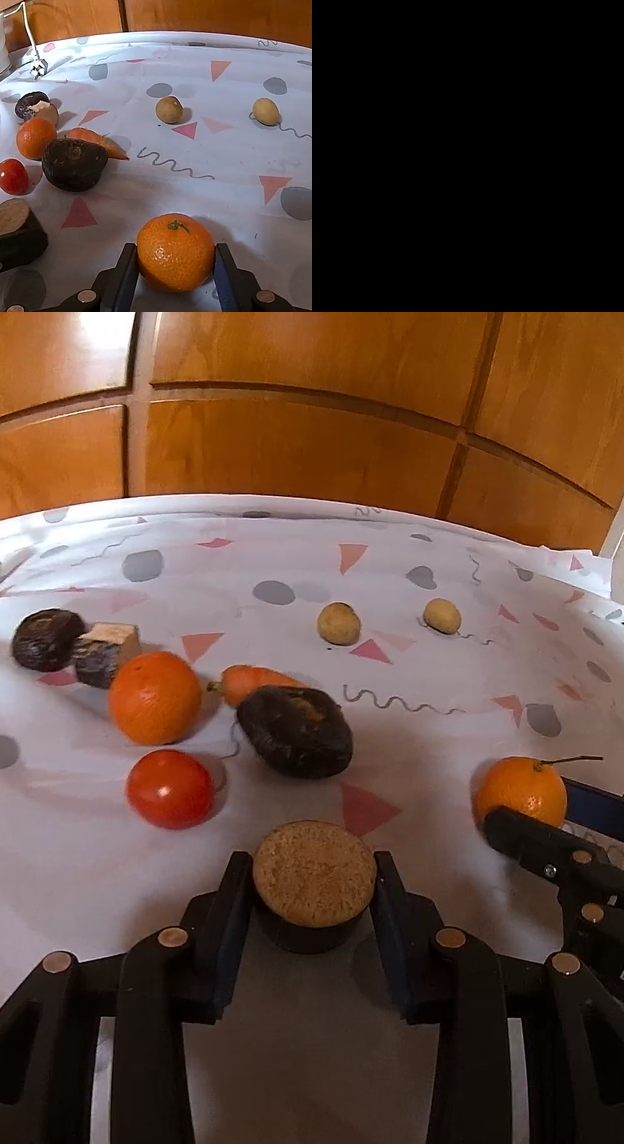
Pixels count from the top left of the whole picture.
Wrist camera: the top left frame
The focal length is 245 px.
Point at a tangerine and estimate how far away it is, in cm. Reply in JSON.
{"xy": [176, 251], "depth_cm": 10.4}
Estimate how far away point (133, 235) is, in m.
0.143
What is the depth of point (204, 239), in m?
0.110
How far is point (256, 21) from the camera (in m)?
0.339
